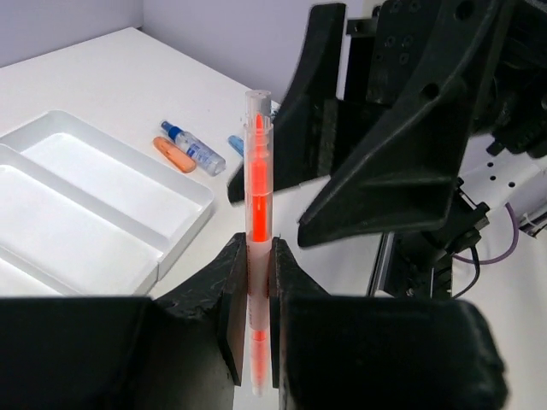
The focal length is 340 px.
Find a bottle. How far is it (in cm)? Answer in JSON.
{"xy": [197, 149], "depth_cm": 53.5}
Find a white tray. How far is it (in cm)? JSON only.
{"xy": [99, 218], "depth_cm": 42.3}
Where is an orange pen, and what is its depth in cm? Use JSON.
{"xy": [166, 147], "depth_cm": 53.5}
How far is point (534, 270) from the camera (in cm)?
64.2
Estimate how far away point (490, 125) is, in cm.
21.3
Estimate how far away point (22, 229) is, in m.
0.383
